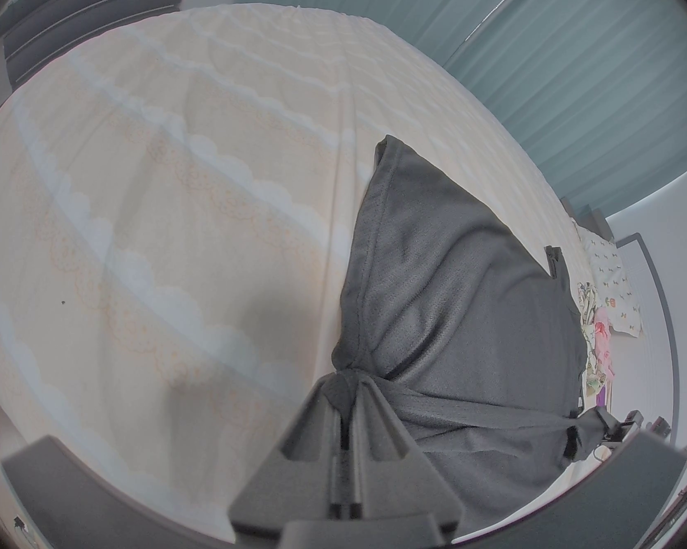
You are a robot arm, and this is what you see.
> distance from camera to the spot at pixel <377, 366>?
4 inches
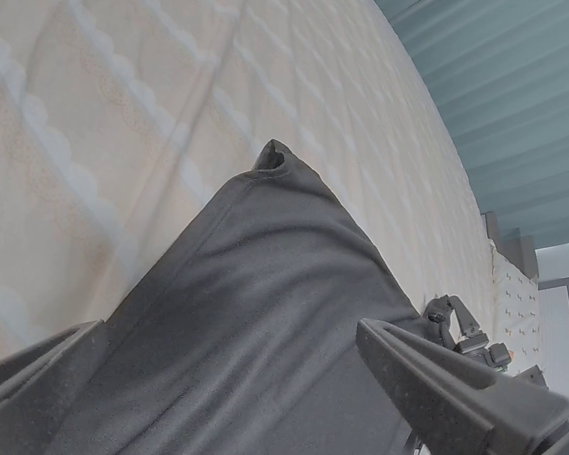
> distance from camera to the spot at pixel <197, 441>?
6 inches
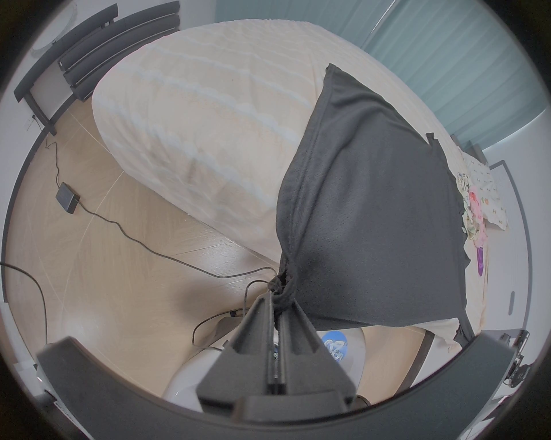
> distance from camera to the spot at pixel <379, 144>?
8 inches
